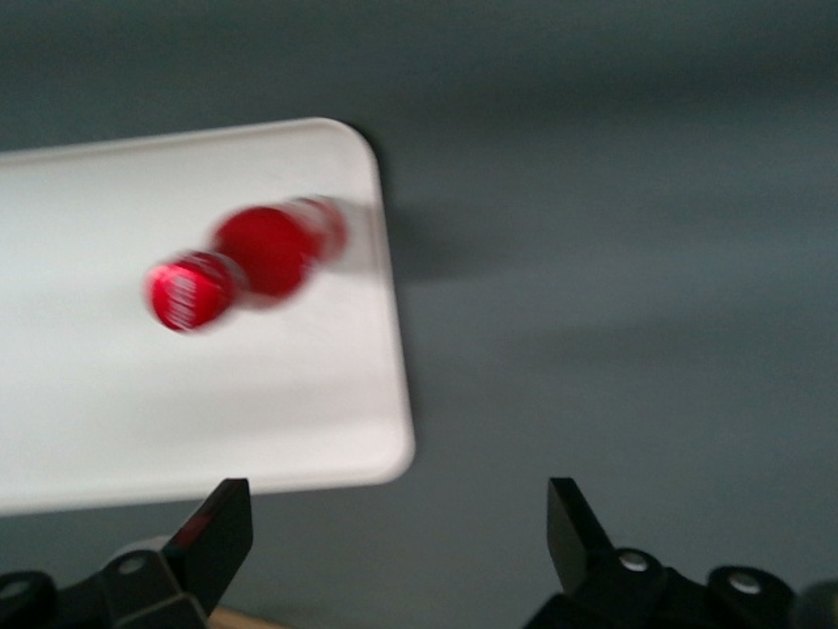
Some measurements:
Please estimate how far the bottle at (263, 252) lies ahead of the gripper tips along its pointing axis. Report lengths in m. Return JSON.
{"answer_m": 0.07}
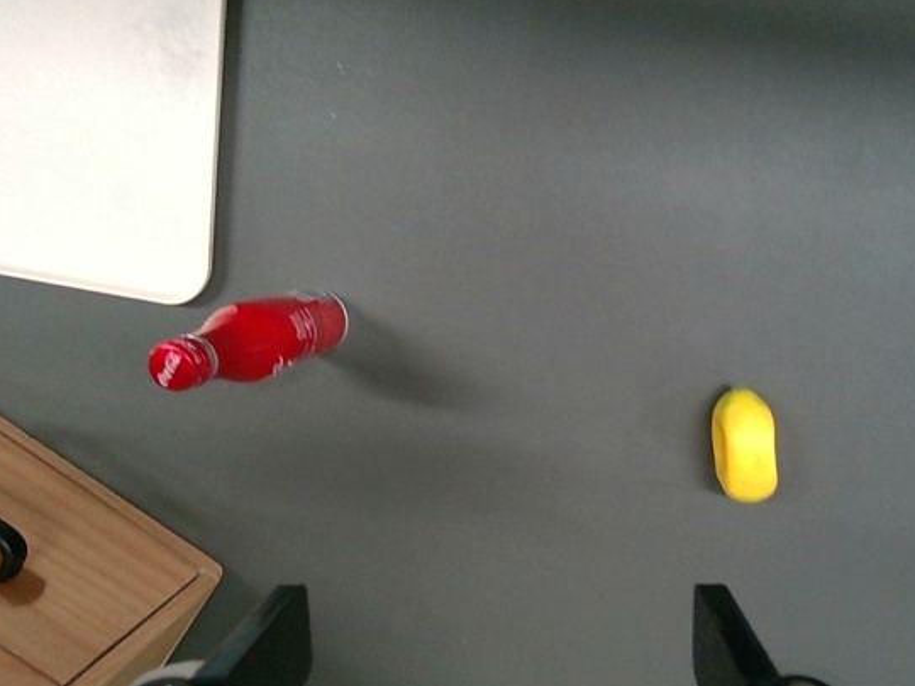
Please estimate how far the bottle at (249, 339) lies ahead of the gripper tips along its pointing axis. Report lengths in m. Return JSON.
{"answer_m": 0.24}
